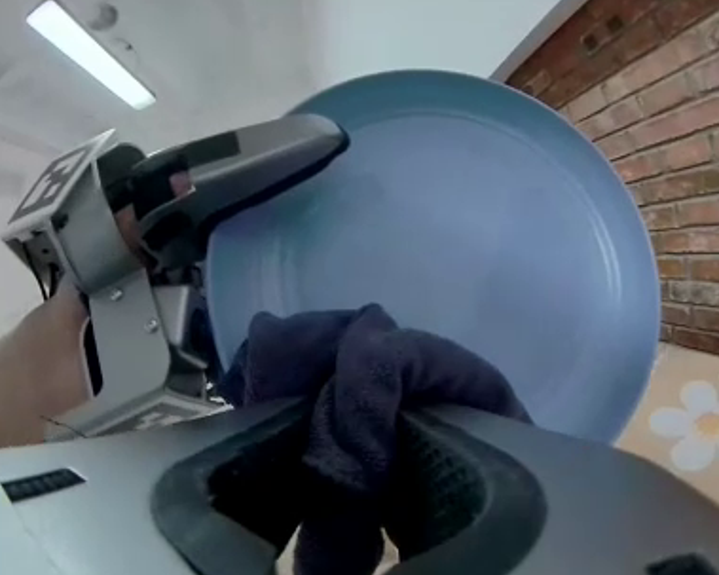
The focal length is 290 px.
I want to know how far the spot at (129, 367) is from the camera. 0.088 m
checking depth order, the spot at (126, 126) or the spot at (585, 314) nearer the camera? The spot at (585, 314)
Need depth of the spot at (461, 141) from the camera. 0.173 m
